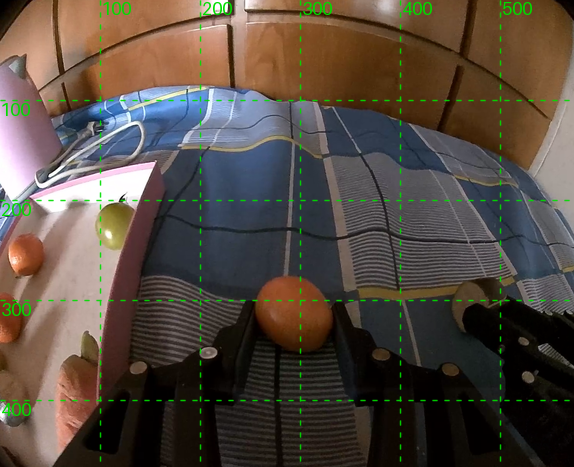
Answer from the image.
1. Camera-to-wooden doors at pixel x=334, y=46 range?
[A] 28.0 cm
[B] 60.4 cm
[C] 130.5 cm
A
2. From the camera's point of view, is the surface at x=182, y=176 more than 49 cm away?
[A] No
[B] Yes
A
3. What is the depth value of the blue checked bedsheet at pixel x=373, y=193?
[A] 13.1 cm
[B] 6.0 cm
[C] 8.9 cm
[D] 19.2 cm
D
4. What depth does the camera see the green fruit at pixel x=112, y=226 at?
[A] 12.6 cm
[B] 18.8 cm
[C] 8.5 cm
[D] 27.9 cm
A
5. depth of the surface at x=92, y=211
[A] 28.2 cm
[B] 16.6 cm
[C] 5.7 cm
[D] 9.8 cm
B
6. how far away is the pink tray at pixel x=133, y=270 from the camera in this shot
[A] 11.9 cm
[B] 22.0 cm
A
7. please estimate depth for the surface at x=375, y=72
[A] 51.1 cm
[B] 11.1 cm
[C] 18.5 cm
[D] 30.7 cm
D
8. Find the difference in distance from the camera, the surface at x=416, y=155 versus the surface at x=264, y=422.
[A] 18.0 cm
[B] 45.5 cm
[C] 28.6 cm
A
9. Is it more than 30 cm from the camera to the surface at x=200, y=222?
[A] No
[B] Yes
A
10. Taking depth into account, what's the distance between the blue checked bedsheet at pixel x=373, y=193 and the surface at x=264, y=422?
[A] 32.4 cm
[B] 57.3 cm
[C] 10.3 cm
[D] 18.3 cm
D
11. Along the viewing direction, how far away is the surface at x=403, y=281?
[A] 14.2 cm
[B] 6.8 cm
A
